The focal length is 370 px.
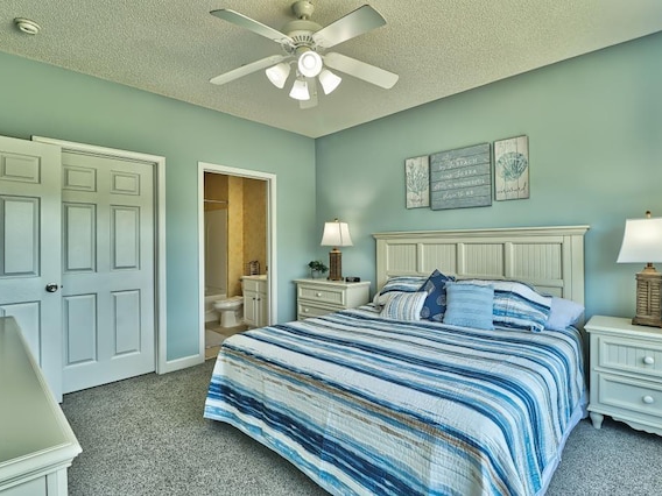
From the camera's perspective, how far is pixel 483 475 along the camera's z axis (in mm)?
1185

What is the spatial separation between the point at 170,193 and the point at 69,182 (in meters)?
0.78

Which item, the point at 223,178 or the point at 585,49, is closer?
the point at 585,49

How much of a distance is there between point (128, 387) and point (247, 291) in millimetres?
2245

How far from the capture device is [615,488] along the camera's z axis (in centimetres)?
173

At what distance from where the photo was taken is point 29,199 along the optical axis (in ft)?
8.68

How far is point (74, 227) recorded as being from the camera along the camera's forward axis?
3.03 metres

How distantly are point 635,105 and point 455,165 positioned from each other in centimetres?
135

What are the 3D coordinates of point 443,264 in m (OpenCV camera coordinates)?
(1.06, 0.16, 3.43)

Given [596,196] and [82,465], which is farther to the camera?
[596,196]

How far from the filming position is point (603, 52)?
8.48 feet

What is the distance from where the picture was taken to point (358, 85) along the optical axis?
10.4 feet

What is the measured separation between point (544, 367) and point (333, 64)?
2.00 metres

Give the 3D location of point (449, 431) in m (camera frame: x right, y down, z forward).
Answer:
(0.42, 0.65, 1.29)

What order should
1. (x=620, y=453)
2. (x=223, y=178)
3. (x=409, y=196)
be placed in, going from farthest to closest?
(x=223, y=178) > (x=409, y=196) > (x=620, y=453)

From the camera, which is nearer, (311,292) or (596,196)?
(596,196)

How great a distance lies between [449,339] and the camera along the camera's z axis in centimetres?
216

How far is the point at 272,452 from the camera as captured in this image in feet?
7.01

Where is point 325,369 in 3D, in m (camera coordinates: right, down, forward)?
(-0.02, 0.59, 1.78)

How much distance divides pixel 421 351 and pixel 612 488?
109 cm

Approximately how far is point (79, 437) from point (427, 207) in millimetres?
3262

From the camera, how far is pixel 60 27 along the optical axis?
2404mm

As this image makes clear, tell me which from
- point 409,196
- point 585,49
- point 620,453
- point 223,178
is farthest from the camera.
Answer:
point 223,178
